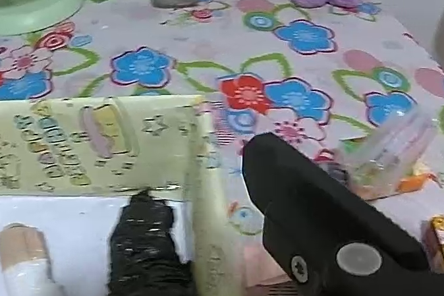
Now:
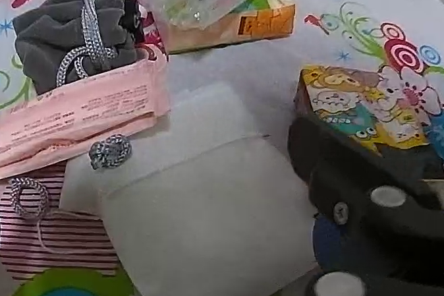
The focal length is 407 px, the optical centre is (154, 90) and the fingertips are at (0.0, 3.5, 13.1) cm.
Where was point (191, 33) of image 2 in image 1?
[371, 192]
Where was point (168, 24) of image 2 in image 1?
[360, 186]
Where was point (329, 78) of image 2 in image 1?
out of view
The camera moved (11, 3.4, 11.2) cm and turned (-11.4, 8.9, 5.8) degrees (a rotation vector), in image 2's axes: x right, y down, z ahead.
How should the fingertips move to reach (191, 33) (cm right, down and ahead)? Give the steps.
Same point in image 1: (371, 192)
Lens distortion: too large to triangulate
Estimated depth: about 19.8 cm
Right of the camera = (x - centre x) * depth / focal length = (191 - 154) * 19.8 / 407 = 1.8 cm
Down from the camera = (y - centre y) * depth / focal length = (33 - 90) * 19.8 / 407 = -2.8 cm
Offset = (right, down, depth) - fingertips = (1.8, -2.8, 19.8) - (0.0, 3.5, 13.1) = (1.8, -6.3, 6.7) cm
Would closing now pinch that exact spot? no
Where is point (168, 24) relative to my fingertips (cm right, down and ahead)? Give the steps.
Same point in image 1: (360, 186)
Lens distortion: too large to triangulate
Estimated depth: about 19.0 cm
Right of the camera = (x - centre x) * depth / focal length = (168 - 154) * 19.0 / 407 = 0.7 cm
Down from the camera = (y - centre y) * depth / focal length = (24 - 90) * 19.0 / 407 = -3.1 cm
Offset = (right, down, depth) - fingertips = (0.7, -3.1, 19.0) - (0.0, 3.5, 13.1) = (0.7, -6.6, 5.9) cm
Would closing now pinch that exact spot? no
